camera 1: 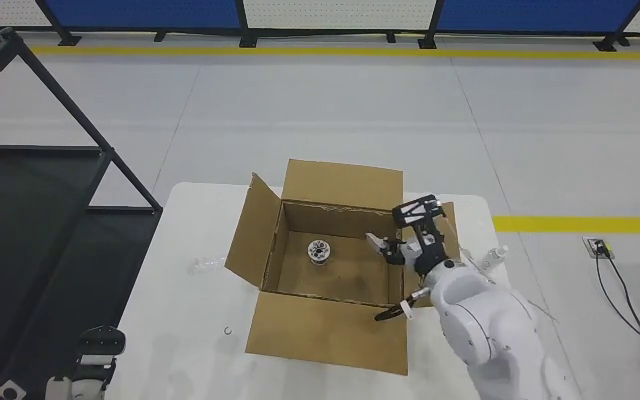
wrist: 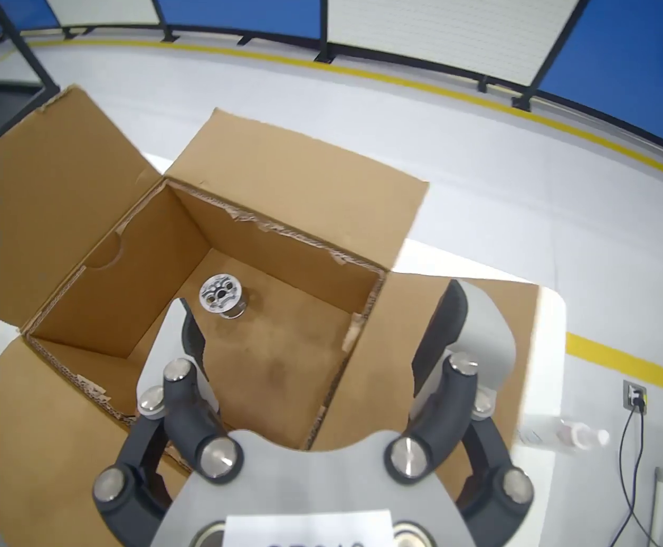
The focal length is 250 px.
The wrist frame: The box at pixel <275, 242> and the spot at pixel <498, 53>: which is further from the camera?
The spot at pixel <498, 53>.
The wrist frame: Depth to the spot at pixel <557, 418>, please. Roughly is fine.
11 inches.
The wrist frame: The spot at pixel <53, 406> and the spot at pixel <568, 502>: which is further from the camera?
The spot at pixel <568, 502>.
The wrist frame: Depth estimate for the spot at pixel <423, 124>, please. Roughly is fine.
65 inches.
